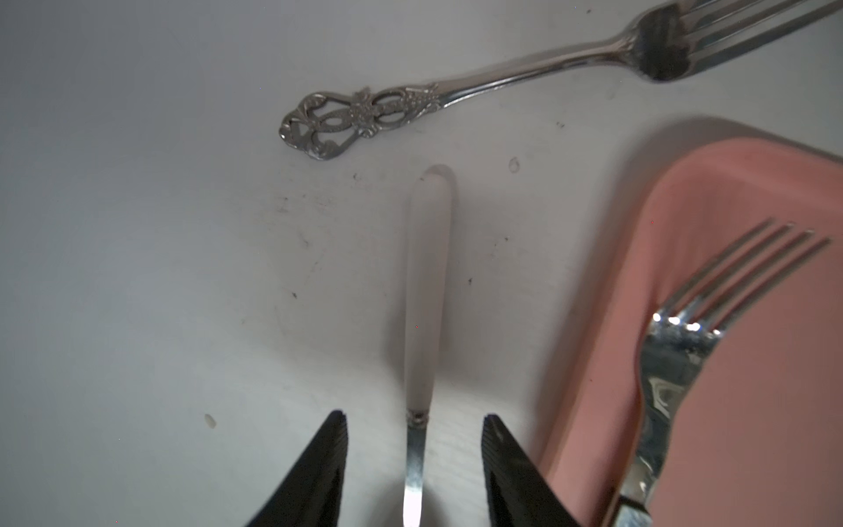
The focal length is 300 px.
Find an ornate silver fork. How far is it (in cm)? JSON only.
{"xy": [686, 35], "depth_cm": 11.2}
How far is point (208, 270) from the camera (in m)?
0.127
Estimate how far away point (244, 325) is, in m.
0.127
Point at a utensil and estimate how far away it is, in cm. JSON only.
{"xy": [428, 231], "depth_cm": 11.8}
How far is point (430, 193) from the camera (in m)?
0.119
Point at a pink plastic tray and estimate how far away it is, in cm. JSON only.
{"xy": [753, 469], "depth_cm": 11.3}
